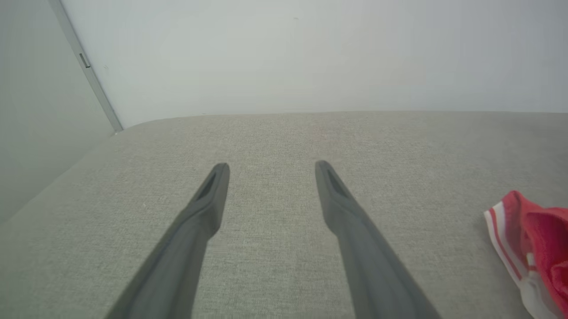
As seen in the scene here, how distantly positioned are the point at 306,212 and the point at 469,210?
0.159 m

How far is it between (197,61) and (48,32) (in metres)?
0.334

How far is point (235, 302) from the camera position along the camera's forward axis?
0.157 meters

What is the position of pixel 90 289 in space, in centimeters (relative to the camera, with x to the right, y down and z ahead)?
(-15.9, 11.3, 16.8)

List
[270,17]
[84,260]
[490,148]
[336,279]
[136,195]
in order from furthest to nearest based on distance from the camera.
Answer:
[270,17]
[490,148]
[136,195]
[84,260]
[336,279]

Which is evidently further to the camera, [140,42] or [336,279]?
[140,42]

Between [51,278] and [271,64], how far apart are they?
21.01 inches

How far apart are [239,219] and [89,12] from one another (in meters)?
0.660

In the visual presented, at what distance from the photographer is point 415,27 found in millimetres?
482

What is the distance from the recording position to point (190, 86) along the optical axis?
599mm

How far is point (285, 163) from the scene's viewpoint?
0.283 m

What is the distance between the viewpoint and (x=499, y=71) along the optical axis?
523 millimetres

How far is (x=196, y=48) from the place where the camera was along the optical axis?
54.1 centimetres

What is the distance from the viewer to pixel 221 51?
541mm

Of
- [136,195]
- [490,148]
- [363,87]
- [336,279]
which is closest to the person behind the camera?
[336,279]

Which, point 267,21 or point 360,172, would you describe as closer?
point 360,172

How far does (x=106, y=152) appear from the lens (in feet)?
1.162

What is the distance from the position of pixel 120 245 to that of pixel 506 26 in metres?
0.813

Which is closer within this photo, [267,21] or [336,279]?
[336,279]

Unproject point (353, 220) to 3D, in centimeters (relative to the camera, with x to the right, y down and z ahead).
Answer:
(2.3, 2.2, 7.2)

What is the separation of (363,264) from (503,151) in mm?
351

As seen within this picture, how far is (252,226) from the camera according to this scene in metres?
0.207

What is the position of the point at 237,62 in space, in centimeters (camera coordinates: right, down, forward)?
(-11.9, -23.1, 55.4)
